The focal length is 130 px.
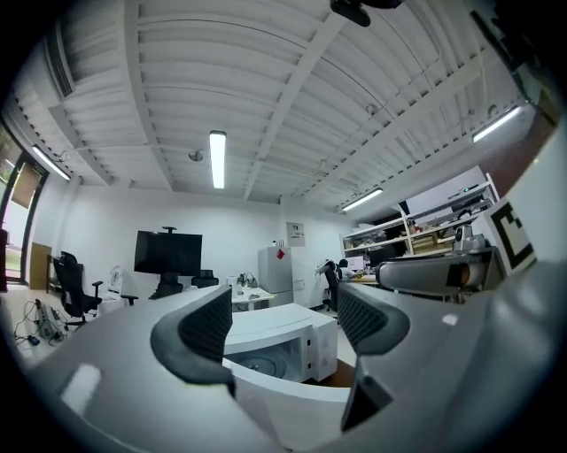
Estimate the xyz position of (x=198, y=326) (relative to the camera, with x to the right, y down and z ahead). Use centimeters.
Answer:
(-4.1, 4.9, 4.6)

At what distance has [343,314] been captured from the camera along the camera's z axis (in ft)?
0.250

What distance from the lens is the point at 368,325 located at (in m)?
0.052

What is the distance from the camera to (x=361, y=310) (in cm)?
5.9

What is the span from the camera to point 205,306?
2.16 inches

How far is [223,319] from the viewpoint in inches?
2.72

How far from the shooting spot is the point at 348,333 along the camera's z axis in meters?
0.066

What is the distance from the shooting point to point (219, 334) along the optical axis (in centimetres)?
6.2

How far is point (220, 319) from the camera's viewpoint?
0.065 meters

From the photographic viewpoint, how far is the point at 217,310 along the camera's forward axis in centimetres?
6.4
